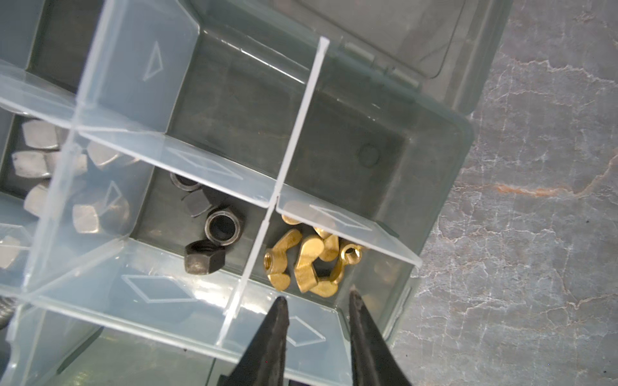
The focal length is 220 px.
[INFO] the black nut seen at <204, 255> depth along approach from the gripper tips (centimetres): 3.2
[INFO] sideways and up-down TCP shift to the black nut seen at <204, 255> (centimetres; count left and up as positive): (+6.6, +0.1)
[INFO] the brass wing nut seen at <275, 256> lateral side relative to the gripper: left
[INFO] the brass wing nut seen at <275, 256> z distance from camera (centimetres): 13.7
